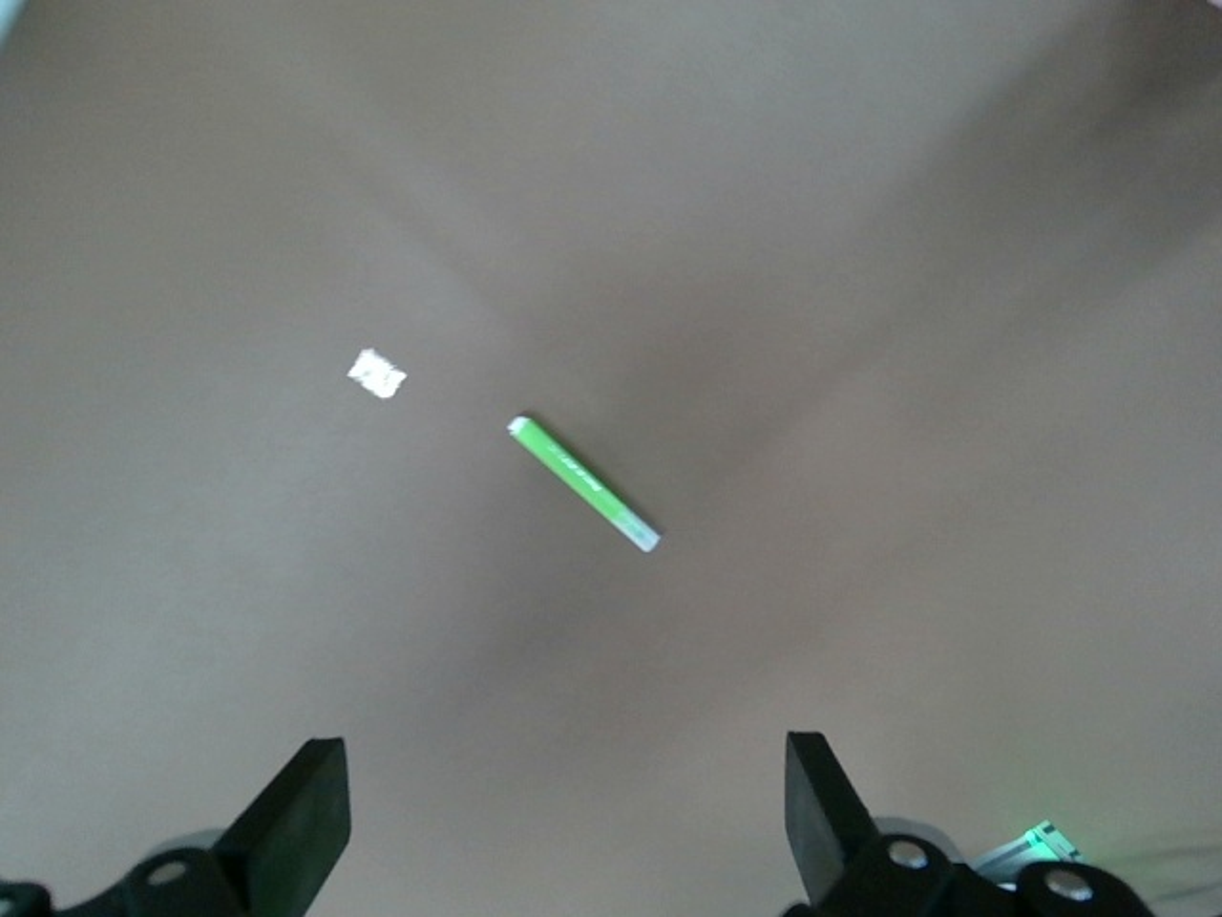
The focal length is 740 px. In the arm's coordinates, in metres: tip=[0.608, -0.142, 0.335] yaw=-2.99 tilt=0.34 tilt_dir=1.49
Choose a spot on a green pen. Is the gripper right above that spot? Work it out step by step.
Green pen: at (583, 482)
Where the gripper would land: (642, 343)
Gap right in the image ≈ -0.041 m
Gap up in the image ≈ -0.096 m
Image right, in the arm's axes = (cos(yaw), sin(yaw)) = (cos(-2.99), sin(-2.99)) = (-0.989, -0.151)
Image up, in the arm's axes = (-sin(yaw), cos(yaw)) = (0.151, -0.989)
Move = gap right · image right + gap up · image up = -0.041 · (-0.989, -0.151) + (-0.096) · (0.151, -0.989) = (0.026, 0.101) m
Target = tip + move = (0.608, -0.142) + (0.026, 0.101) = (0.634, -0.041) m
Distance to move = √(0.026² + 0.101²) = 0.104 m
Lined up (within 0.02 m)? 0.104 ≥ 0.02, so no
